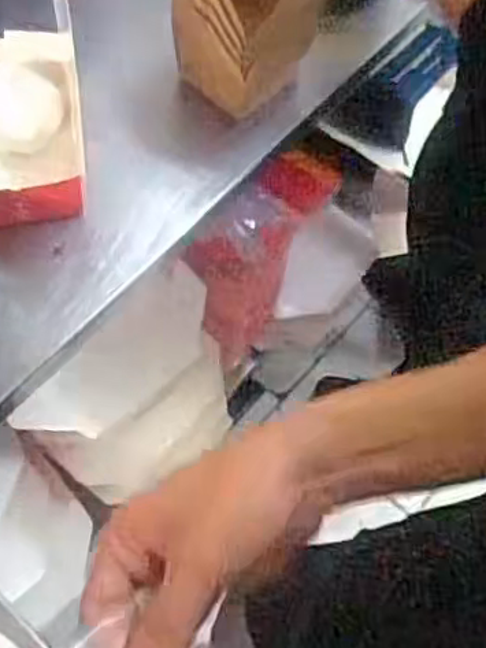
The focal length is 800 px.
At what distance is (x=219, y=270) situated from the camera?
1028 mm

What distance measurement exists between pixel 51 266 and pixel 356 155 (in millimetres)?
764

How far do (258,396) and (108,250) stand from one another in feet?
2.69

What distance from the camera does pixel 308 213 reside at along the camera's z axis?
4.506 ft

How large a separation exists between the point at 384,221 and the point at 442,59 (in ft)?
0.96

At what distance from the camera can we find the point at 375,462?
1.317 ft

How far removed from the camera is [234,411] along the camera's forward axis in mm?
1465

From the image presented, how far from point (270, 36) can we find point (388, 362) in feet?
3.12

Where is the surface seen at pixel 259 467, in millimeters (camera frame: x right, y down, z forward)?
(7, 67, 393)

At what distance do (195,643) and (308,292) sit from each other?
111.1cm

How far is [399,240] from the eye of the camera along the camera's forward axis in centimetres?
144.4

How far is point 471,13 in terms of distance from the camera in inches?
28.04

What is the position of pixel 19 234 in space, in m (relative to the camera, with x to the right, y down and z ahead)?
(-0.199, -0.080, 0.692)

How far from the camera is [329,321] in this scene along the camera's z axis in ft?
4.80

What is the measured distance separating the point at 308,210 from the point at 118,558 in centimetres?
104.1

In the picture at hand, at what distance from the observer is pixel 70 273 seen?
0.70 meters

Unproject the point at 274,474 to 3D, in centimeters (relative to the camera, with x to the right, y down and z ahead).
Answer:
(1.4, 7.0, 39.3)

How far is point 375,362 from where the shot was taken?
154.4cm
